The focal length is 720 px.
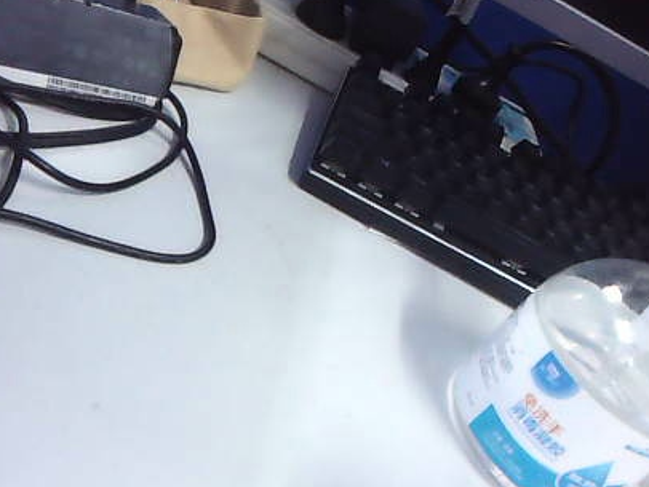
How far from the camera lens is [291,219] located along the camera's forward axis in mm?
384

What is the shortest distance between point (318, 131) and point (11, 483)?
12.13 inches

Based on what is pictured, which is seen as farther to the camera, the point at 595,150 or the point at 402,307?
the point at 595,150

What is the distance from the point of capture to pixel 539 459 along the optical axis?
0.302 metres

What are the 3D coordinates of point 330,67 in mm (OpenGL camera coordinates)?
(4, 122, -502)

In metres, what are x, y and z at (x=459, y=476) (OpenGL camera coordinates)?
(0.057, -0.099, -0.311)

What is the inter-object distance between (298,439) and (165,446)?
5.5cm

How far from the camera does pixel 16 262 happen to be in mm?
271

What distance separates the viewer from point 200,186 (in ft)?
1.177

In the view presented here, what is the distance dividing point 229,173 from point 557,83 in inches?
12.91

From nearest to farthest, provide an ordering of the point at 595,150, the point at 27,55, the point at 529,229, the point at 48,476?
the point at 48,476 → the point at 27,55 → the point at 529,229 → the point at 595,150

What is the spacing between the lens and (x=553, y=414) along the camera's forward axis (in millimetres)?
294

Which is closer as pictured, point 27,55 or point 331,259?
point 27,55

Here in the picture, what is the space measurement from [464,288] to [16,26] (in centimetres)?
27.1

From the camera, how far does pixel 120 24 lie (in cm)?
33.8

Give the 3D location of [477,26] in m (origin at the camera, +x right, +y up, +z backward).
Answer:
(0.117, 0.167, -0.561)

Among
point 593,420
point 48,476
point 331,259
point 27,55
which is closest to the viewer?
point 48,476

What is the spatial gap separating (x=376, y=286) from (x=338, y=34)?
0.688ft

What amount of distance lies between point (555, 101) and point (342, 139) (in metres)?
0.266

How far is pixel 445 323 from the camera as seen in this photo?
0.388 m

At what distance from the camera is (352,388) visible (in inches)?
12.42

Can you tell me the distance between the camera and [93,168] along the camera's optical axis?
0.331m

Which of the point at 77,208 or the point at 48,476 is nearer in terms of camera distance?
the point at 48,476
